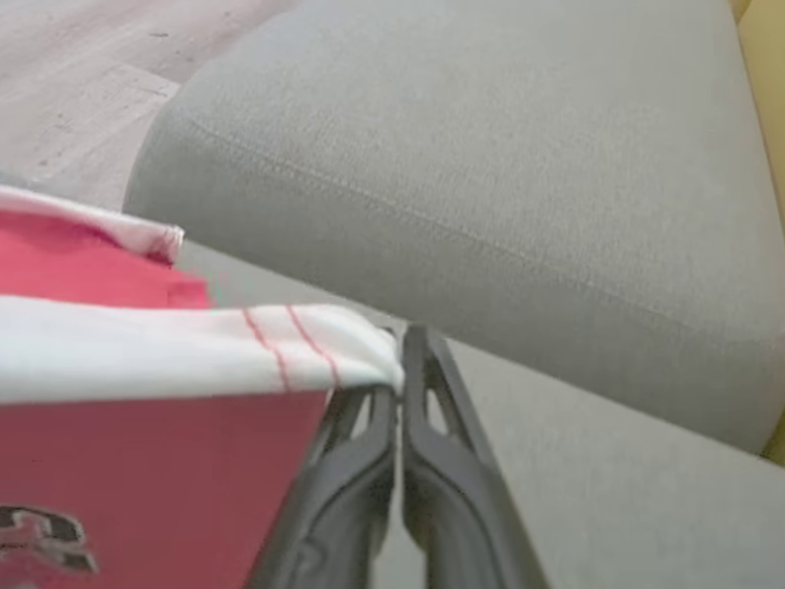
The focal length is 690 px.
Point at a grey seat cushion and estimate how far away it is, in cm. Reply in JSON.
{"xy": [467, 144], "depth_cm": 55.5}
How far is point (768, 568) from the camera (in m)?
0.307
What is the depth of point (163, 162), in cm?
54.6
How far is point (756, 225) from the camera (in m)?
0.601
